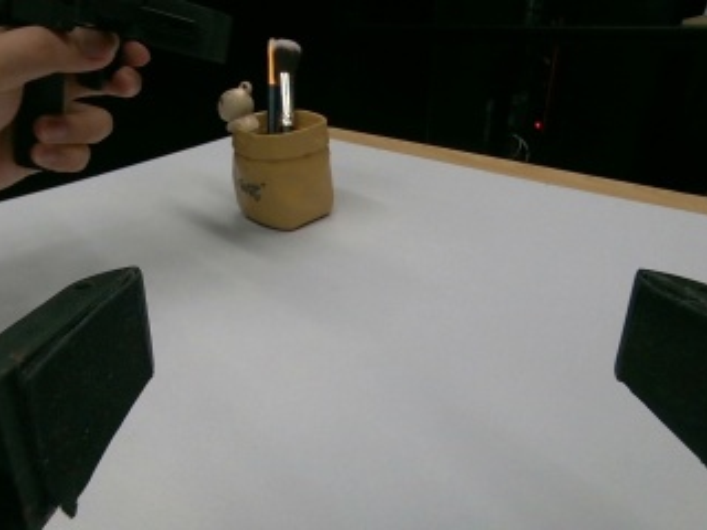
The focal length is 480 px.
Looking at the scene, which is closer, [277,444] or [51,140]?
[277,444]

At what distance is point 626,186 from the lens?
46.2 centimetres

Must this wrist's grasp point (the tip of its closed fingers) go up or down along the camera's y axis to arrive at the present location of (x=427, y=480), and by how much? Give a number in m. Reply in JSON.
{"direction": "down", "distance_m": 0.073}

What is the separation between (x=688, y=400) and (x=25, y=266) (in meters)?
0.399

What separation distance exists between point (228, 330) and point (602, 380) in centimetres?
18.8

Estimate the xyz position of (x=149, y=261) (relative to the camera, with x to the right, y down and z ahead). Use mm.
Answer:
(-148, -3, 342)

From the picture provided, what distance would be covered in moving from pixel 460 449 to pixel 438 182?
305 mm

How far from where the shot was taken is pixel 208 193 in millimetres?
462

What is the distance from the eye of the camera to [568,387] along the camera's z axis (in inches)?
8.52

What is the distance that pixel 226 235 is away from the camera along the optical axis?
14.81 inches

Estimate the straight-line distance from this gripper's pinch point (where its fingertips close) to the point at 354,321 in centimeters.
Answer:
15.8

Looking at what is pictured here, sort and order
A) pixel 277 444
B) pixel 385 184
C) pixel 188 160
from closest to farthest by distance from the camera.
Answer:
pixel 277 444 → pixel 385 184 → pixel 188 160

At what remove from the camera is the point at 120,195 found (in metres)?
0.469

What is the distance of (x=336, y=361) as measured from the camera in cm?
23.9

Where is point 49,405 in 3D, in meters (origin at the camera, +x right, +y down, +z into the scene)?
(-0.039, 0.018, 0.060)

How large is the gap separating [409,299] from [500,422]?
10.0cm

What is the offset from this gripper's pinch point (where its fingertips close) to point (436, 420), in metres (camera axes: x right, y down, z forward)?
(0.029, 0.059, 0.090)

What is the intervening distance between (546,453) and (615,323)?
0.335ft

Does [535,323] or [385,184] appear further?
[385,184]

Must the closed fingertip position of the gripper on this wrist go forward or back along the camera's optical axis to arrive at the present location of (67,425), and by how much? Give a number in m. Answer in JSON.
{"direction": "back", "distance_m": 0.049}

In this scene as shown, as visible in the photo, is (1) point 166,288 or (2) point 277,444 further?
(1) point 166,288

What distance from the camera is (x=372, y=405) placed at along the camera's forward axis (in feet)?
0.698

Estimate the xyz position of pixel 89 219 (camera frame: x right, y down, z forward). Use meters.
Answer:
(-0.234, -0.040, 0.417)

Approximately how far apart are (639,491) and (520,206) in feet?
0.852

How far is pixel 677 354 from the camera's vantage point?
0.256ft

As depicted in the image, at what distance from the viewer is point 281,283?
307 mm

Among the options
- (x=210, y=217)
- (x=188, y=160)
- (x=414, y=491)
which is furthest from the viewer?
(x=188, y=160)
